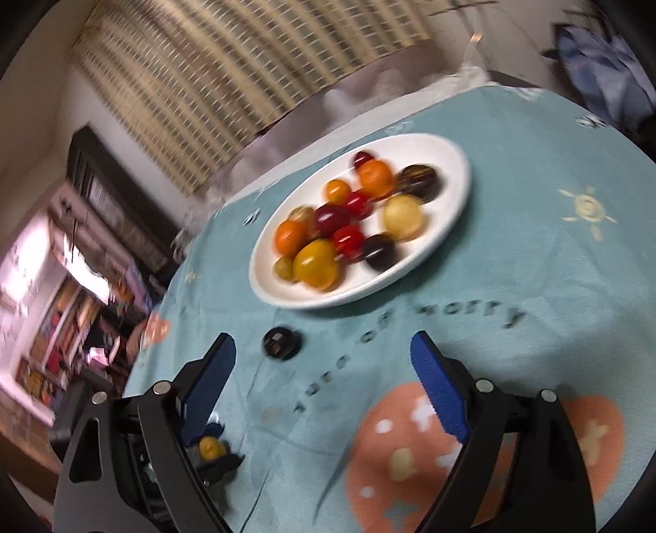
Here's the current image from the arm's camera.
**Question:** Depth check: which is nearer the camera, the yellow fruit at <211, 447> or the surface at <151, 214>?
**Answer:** The yellow fruit at <211, 447>.

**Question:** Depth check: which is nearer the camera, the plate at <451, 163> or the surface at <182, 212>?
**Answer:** The plate at <451, 163>.

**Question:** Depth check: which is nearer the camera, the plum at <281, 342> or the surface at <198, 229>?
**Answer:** The plum at <281, 342>.

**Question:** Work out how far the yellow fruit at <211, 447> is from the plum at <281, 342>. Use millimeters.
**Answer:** Approx. 118 mm.

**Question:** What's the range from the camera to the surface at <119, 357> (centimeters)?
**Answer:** Approx. 267.3 cm.

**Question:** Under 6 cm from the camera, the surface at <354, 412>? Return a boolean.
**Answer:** False

